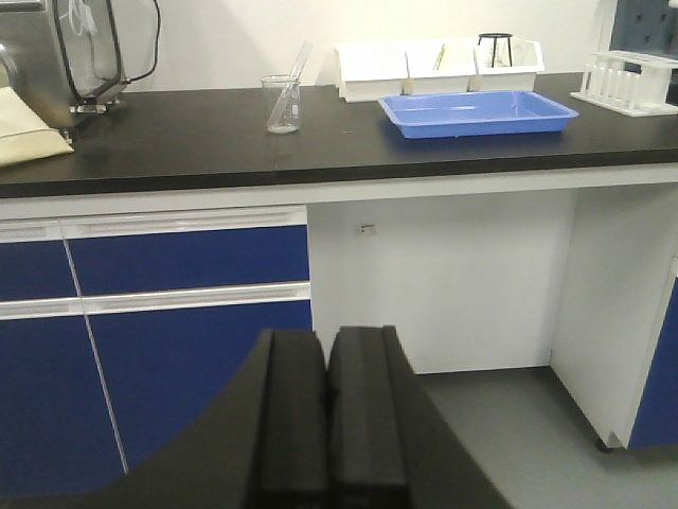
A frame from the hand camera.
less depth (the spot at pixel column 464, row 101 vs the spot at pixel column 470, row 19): the spot at pixel column 464, row 101
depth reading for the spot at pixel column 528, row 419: 1318 millimeters
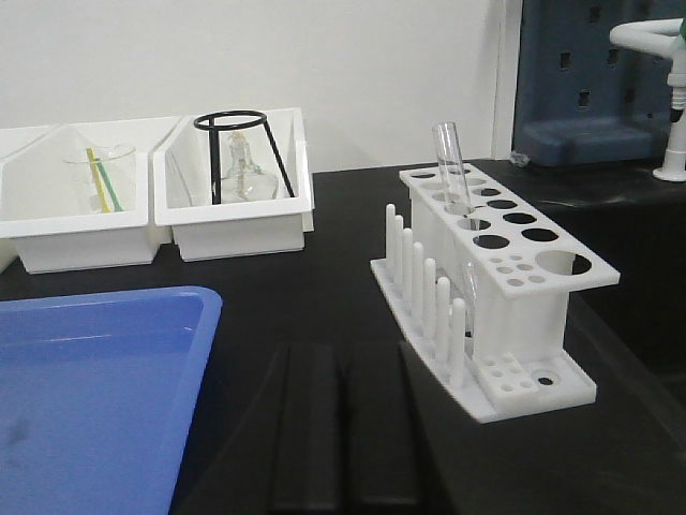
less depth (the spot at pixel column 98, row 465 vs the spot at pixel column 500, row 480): the spot at pixel column 500, row 480
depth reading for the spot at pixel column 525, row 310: 343 millimeters
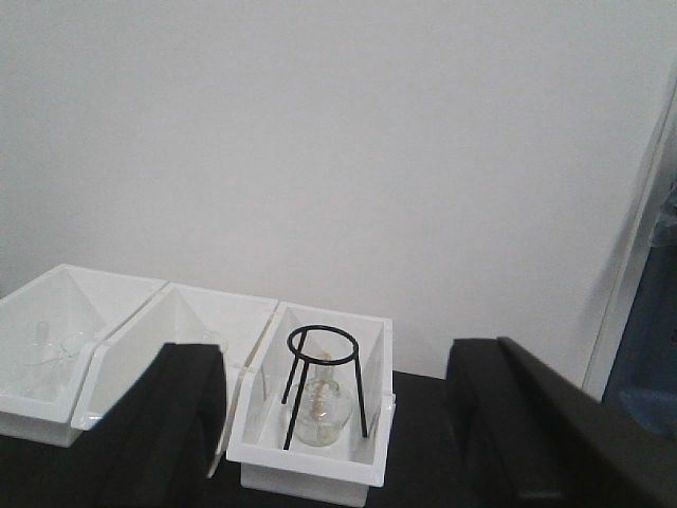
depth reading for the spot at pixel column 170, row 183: 750 millimeters
